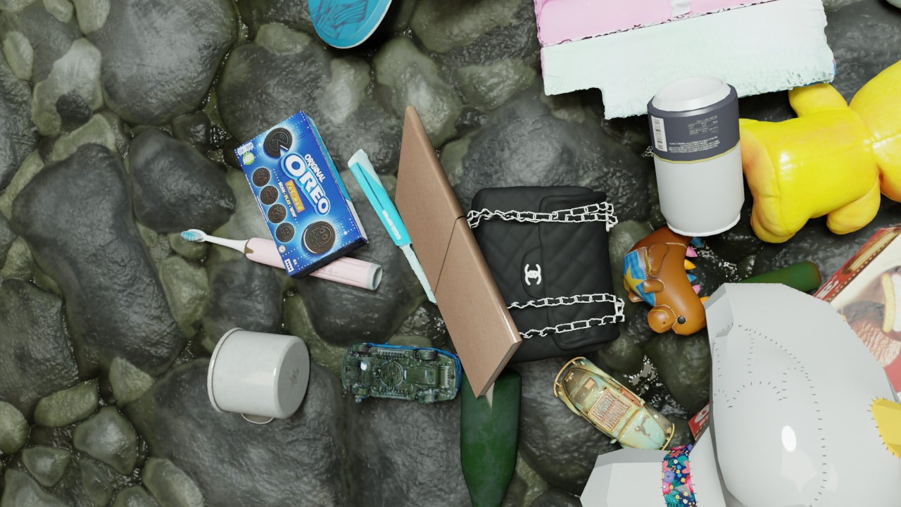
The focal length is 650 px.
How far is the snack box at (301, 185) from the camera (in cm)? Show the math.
Endpoints: (269, 128), (332, 261)
Physical size ≈ 14.5 cm
Apparent size = √((332 - 269)² + (261 - 128)²) = 147 px
Depth = focal length · physical size / apparent size = 650 · 14.5 / 147 = 64.1 cm
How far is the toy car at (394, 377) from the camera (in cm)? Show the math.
Endpoints: (341, 371), (462, 374)
Physical size ≈ 11.6 cm
Apparent size = √((462 - 341)² + (374 - 371)²) = 121 px
Depth = focal length · physical size / apparent size = 650 · 11.6 / 121 = 62.3 cm
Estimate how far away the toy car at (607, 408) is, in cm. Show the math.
Endpoints: (560, 369), (665, 448)
Physical size ≈ 11.6 cm
Apparent size = √((665 - 560)² + (448 - 369)²) = 131 px
Depth = focal length · physical size / apparent size = 650 · 11.6 / 131 = 57.6 cm
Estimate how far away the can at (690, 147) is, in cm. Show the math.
Endpoints: (690, 78), (702, 236)
Physical size ≈ 12.6 cm
Apparent size = √((702 - 690)² + (236 - 78)²) = 158 px
Depth = focal length · physical size / apparent size = 650 · 12.6 / 158 = 51.8 cm
